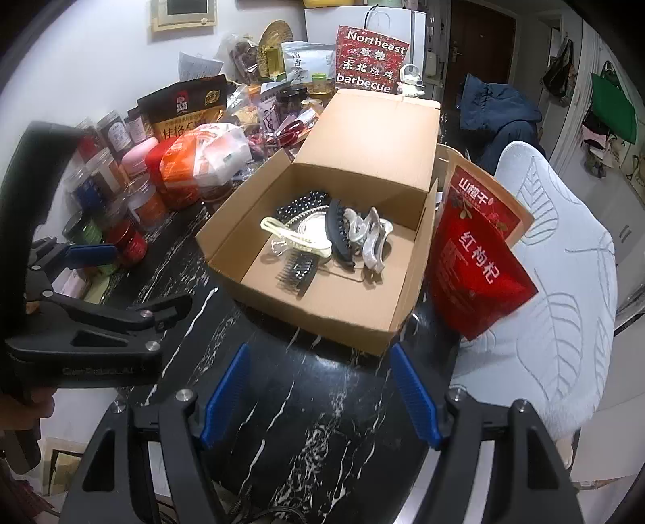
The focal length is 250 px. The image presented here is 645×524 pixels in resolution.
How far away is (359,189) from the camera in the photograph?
407 mm

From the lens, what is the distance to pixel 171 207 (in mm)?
499

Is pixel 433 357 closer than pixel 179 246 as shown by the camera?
Yes

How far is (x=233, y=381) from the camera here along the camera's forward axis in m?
0.090

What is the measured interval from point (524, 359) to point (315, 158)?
433mm

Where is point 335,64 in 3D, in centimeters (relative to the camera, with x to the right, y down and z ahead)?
(4.1, -76.5, 65.6)

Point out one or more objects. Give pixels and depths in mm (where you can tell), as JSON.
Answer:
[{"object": "comb", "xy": [296, 272], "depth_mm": 373}, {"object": "white chair", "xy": [564, 282]}, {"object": "red pouch", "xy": [480, 258], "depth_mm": 246}]

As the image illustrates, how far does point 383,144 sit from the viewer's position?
15.24 inches

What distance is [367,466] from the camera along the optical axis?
0.222m

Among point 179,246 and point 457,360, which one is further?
point 179,246

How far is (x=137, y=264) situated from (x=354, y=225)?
460 mm

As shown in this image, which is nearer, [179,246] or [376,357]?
[376,357]

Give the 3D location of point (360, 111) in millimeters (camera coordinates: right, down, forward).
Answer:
(76, -332, 422)

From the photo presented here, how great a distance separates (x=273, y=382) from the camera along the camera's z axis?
0.963 feet

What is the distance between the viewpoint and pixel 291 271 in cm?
37.6

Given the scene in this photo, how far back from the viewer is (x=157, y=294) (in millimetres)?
377

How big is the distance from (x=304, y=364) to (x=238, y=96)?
0.705 meters

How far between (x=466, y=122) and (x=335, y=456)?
0.704 meters
